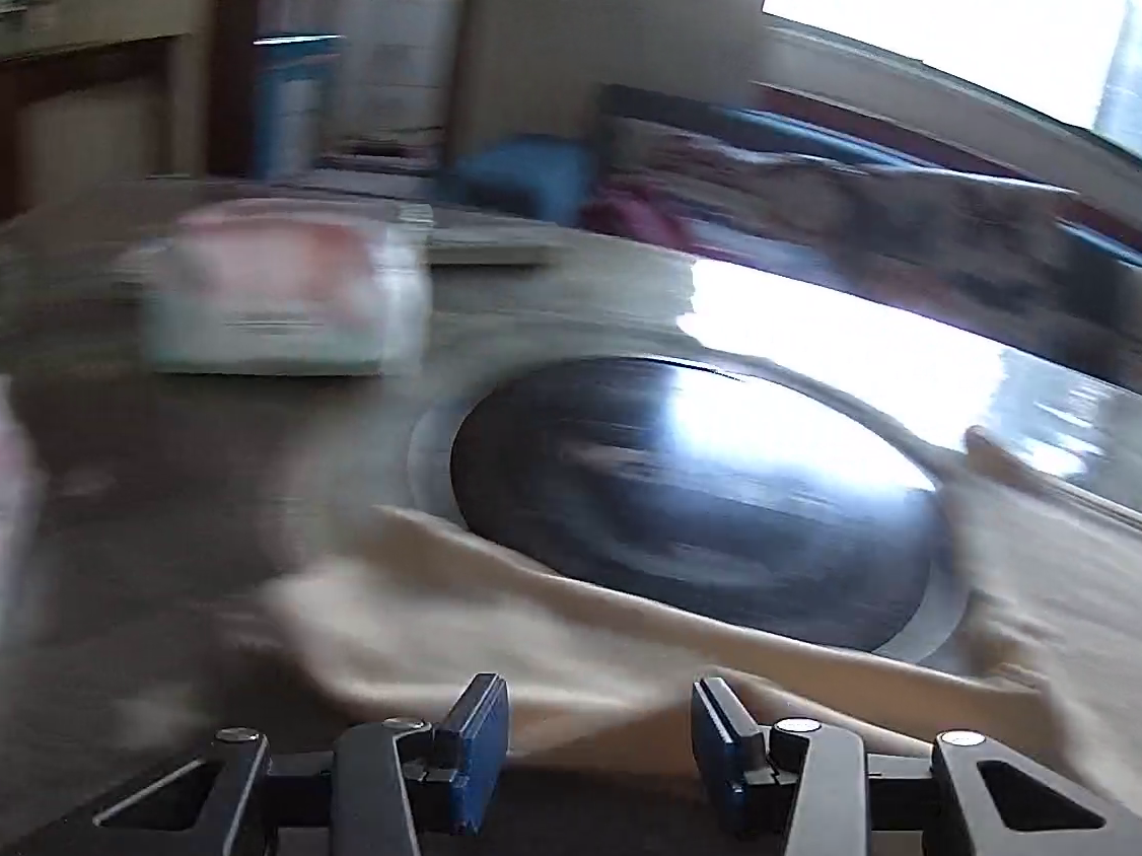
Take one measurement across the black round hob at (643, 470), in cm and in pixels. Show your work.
Real span ≈ 22.2 cm
Edges: (464, 418), (947, 559)
Apparent span = sqrt((947 - 464)^2 + (559 - 418)^2) = 503 px
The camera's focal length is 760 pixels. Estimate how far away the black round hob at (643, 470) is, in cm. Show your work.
Depth = focal length * real span / apparent span = 760 * 22.2 / 503 = 33.5 cm
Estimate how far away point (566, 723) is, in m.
0.19
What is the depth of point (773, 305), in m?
0.52
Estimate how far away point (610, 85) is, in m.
1.70
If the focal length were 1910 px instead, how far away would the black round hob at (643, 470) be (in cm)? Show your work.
Depth = focal length * real span / apparent span = 1910 * 22.2 / 503 = 84.3 cm
